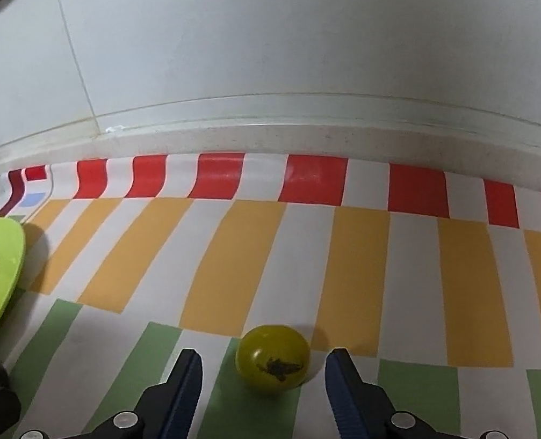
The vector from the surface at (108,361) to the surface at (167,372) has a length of 0.036 m.
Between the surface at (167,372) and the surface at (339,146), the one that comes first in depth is the surface at (167,372).
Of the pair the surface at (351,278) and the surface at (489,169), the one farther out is the surface at (489,169).
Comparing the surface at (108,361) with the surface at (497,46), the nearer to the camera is the surface at (108,361).
